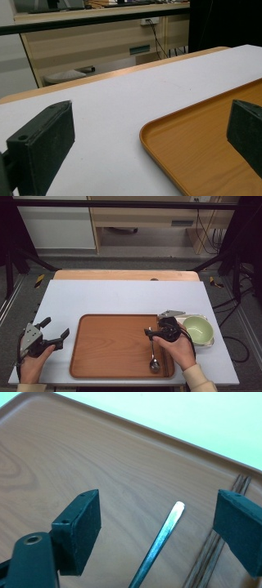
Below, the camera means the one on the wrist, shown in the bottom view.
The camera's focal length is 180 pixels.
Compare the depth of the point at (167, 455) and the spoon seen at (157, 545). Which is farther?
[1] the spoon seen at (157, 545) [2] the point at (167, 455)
2
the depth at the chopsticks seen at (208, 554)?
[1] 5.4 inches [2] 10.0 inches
1
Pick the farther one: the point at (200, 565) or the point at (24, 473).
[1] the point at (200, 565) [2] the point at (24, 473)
2
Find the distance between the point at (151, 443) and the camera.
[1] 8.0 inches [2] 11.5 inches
1
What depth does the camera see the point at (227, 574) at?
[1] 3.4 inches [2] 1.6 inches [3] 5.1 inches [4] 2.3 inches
3
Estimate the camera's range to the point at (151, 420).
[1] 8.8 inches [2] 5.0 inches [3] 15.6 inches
1
